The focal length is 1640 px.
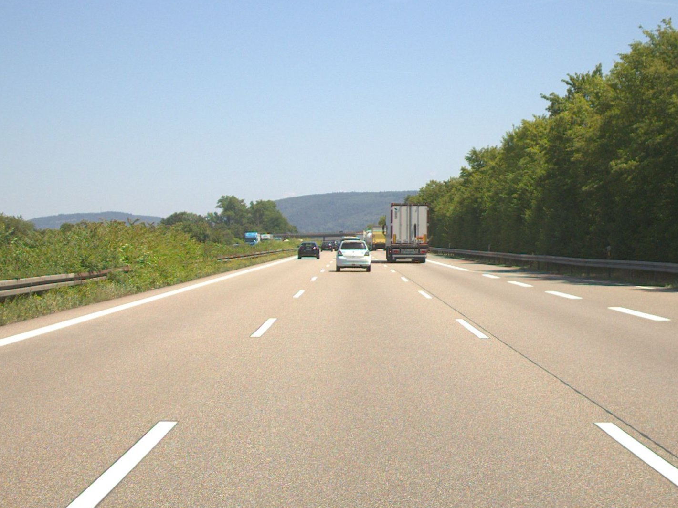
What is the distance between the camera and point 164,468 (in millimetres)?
10886

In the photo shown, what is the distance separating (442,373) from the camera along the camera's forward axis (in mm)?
18982

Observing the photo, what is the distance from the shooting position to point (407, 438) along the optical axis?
12.6 metres

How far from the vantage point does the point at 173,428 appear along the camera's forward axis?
522 inches

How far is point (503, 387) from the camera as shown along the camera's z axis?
1707cm

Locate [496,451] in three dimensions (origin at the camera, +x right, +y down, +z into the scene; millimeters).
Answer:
(1144, 1425, 11832)

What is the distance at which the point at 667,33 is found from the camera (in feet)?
204

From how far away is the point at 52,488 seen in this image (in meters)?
10.0

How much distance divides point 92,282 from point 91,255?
680 mm

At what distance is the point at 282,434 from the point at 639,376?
22.6ft

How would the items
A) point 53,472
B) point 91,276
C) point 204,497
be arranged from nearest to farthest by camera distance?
point 204,497 < point 53,472 < point 91,276

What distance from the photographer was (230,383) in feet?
56.7

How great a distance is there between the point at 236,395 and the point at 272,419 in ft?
7.47

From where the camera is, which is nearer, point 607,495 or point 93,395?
point 607,495

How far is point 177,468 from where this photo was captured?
35.8ft

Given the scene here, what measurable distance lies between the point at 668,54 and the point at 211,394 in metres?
48.9

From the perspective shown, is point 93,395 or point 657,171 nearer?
point 93,395

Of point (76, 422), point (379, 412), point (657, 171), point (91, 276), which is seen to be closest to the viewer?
point (76, 422)

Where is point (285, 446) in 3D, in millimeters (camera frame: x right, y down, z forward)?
(-392, 1419, 12117)

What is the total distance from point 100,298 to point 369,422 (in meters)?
24.9

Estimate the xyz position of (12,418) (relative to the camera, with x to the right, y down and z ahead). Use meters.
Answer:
(-2.76, 1.38, 13.86)

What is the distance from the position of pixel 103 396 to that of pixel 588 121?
64406 millimetres

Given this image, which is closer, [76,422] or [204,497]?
[204,497]
